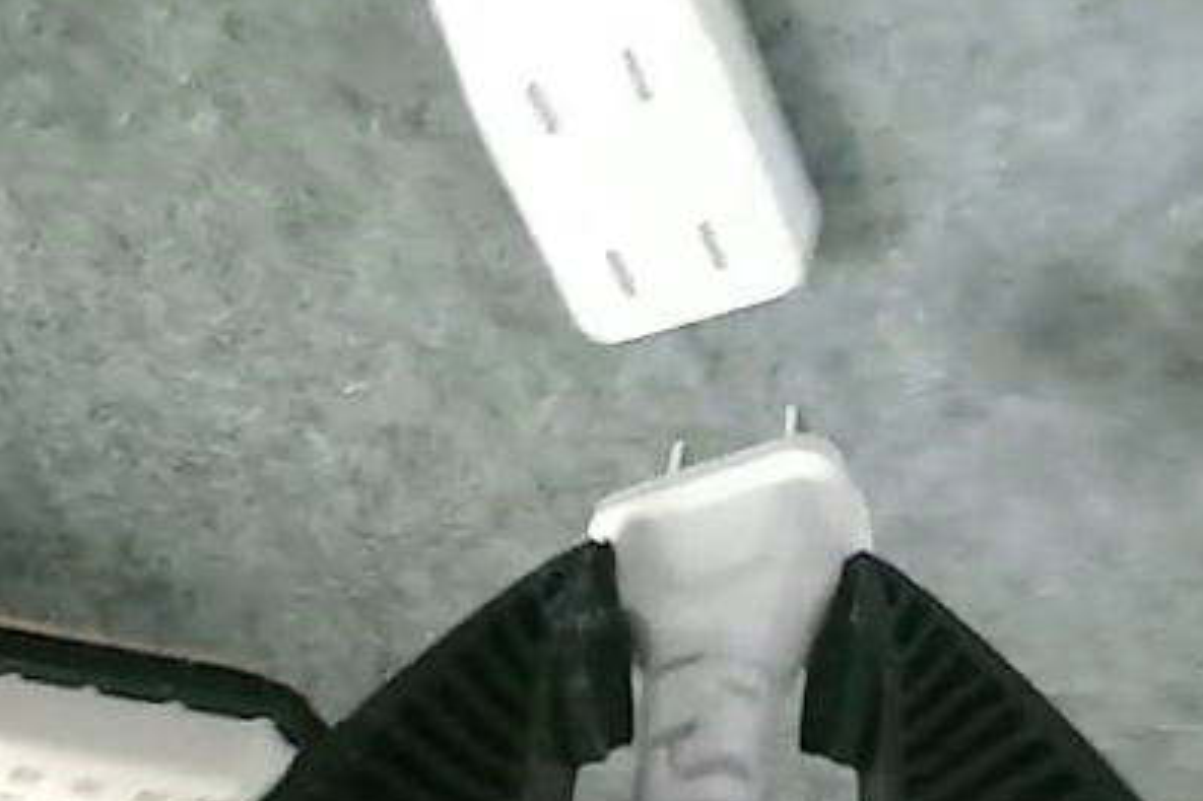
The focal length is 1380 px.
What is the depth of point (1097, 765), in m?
0.100
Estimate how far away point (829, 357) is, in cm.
19.8
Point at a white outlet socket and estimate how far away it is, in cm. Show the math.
Pixel: (622, 108)
Edge pixels: (486, 144), (748, 27)
Size in pixels = sqrt((748 - 486)^2 + (144 - 27)^2) = 287 px
True size ≈ 3.4 cm
Depth = focal length * true size / size in pixels = 1380 * 3.4 / 287 = 16.3 cm
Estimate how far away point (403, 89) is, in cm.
18.3
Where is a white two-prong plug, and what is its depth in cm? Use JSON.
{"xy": [723, 528], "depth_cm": 13.1}
